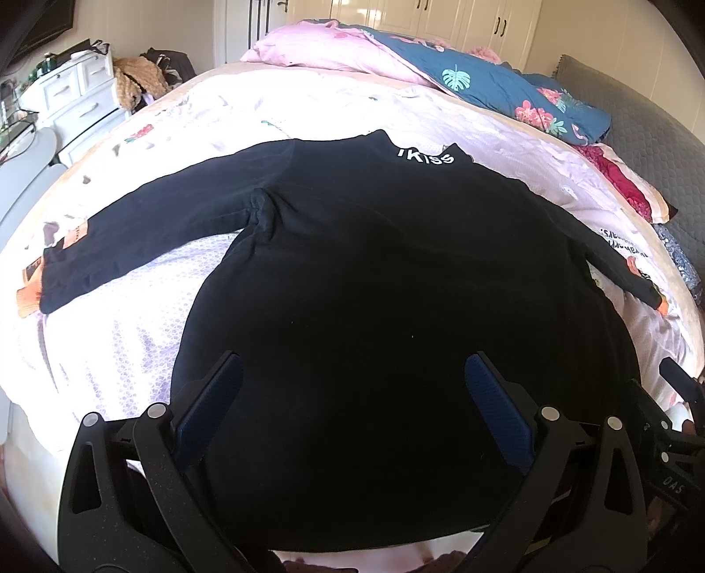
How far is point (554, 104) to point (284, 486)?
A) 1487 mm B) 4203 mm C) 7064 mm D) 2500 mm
A

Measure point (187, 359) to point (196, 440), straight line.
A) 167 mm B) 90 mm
B

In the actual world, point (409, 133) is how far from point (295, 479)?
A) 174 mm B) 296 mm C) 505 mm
C

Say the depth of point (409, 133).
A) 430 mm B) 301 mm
A

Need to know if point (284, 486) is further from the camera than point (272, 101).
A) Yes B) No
B

